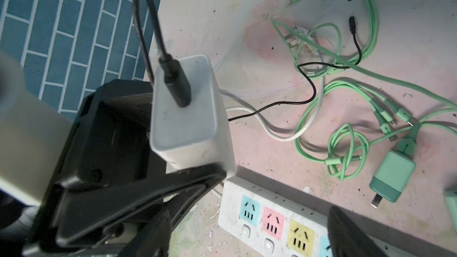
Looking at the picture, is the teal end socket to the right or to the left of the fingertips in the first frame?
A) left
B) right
B)

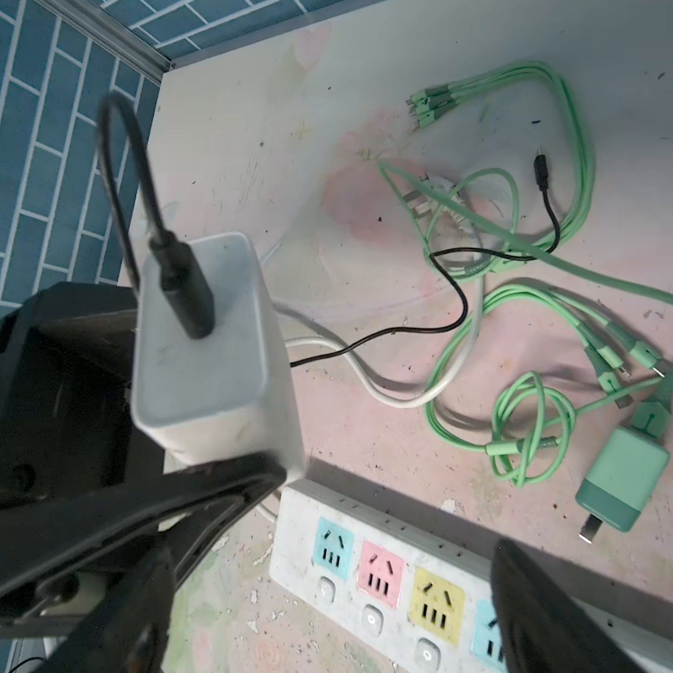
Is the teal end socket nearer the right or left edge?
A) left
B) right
B)

